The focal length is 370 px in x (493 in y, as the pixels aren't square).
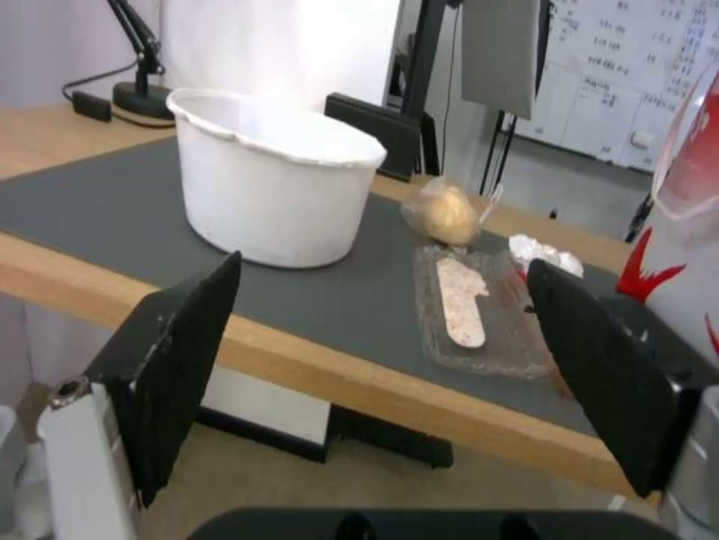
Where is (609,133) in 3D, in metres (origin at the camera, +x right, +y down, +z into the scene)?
(1.958, -0.814, 2.819)

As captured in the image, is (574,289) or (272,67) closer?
(574,289)

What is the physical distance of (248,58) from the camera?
86.5 centimetres

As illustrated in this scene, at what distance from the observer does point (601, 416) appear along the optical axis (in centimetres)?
8.9

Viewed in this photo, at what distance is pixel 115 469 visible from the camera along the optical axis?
6.3 centimetres

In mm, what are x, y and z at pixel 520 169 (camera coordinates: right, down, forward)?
(1389, -665, 3106)

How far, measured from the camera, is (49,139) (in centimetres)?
41.2

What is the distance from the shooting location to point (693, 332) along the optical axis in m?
0.420

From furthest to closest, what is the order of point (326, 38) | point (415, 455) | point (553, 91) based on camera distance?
point (553, 91) > point (415, 455) > point (326, 38)

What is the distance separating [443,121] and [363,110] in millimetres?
2461

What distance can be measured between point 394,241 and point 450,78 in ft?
9.053

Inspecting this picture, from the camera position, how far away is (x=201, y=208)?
31.7 centimetres

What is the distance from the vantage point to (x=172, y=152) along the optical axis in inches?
19.22

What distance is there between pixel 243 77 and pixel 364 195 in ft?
2.157

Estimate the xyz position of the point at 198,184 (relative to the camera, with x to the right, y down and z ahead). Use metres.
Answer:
(-0.137, -0.056, 0.311)

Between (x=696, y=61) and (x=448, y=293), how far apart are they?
3258 mm

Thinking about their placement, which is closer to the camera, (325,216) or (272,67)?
(325,216)

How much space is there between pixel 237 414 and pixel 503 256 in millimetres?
1010

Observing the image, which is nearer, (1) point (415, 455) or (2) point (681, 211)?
(2) point (681, 211)

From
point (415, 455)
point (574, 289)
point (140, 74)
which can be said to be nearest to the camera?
point (574, 289)

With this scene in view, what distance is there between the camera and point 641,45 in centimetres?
250.1

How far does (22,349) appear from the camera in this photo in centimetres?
111.6

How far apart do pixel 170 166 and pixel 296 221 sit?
235 millimetres
